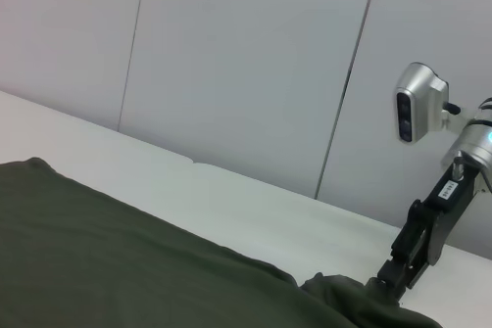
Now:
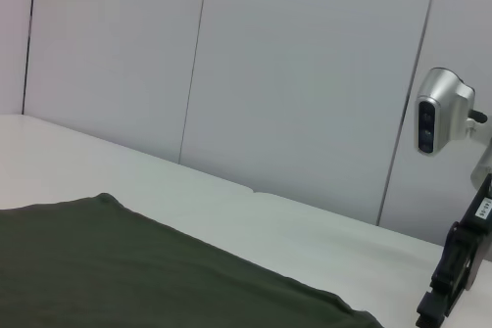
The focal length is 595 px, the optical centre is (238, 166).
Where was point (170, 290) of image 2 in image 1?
[100, 256]
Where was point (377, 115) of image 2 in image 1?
[320, 88]
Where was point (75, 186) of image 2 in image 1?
[5, 150]
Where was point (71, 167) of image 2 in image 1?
[1, 131]
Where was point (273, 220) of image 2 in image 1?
[213, 191]
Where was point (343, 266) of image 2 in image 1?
[280, 237]
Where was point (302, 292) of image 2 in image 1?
[237, 260]
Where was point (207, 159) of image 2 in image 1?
[147, 127]
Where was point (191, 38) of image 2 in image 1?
[133, 1]
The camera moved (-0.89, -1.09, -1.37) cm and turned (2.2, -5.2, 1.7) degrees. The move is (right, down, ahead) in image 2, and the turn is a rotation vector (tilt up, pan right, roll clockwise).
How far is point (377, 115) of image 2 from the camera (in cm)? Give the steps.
Match in image 1: (320, 88)
Lens distortion: small
Without the rotation = (320, 88) rotated by (-2.2, 5.2, -1.7) degrees = (373, 107)
Shift in y = 107 - 115 = -8 px, too small to triangulate
Estimated depth ≈ 89.3 cm
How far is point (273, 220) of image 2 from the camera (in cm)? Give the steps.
Match in image 1: (213, 191)
Lens distortion: small
Without the rotation = (213, 191) rotated by (-2.2, 5.2, -1.7) degrees = (268, 214)
Shift in y = 214 - 220 = -6 px, too small to triangulate
Estimated depth ≈ 82.6 cm
